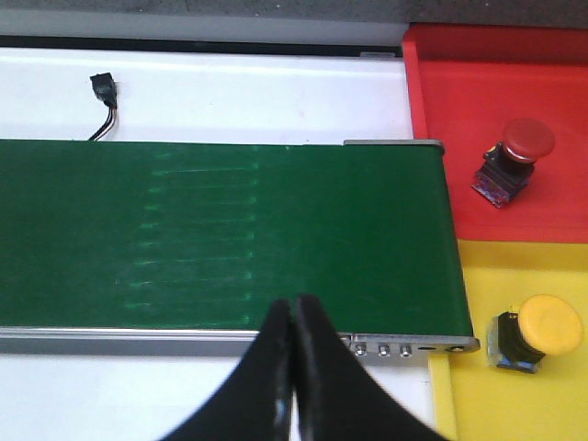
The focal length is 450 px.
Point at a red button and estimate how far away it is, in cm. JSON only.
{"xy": [529, 140], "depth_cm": 34.7}
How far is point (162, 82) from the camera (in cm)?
48.4
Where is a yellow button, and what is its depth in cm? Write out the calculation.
Pixel: (549, 325)
Endpoints: (550, 296), (550, 354)
Size in the image = 354 - 296 = 58 px
Actual size ≈ 3.5 cm
Distance = focal length · actual size / size in the image = 450 · 3.5 / 58 = 27.2 cm
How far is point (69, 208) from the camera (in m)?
0.329
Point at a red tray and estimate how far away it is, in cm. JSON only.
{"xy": [476, 77], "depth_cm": 48.5}
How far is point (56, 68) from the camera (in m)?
0.494
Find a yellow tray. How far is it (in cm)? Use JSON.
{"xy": [501, 404], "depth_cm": 32.5}
